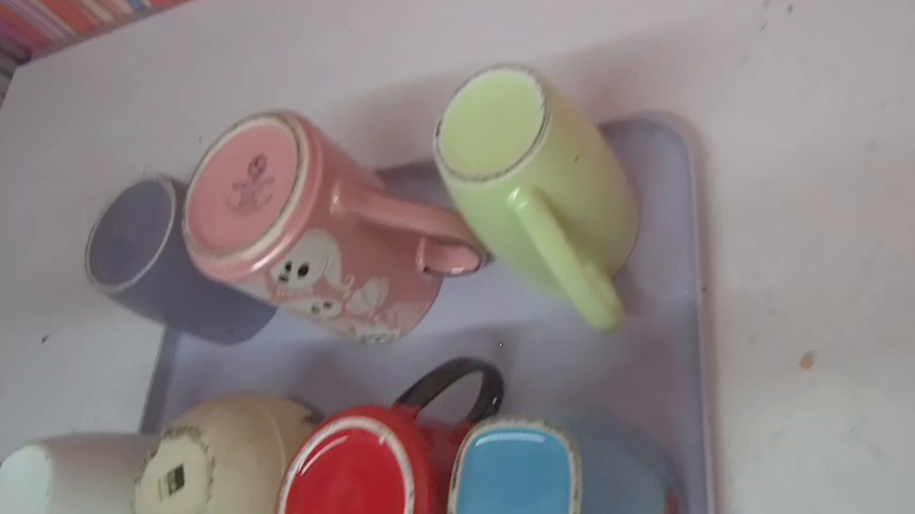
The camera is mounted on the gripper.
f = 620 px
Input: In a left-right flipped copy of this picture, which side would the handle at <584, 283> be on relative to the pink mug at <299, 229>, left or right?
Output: left
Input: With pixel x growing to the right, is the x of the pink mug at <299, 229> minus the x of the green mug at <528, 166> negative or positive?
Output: negative
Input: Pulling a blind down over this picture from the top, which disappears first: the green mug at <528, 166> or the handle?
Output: the green mug
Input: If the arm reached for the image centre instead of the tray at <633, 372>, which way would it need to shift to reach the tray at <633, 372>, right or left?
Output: right
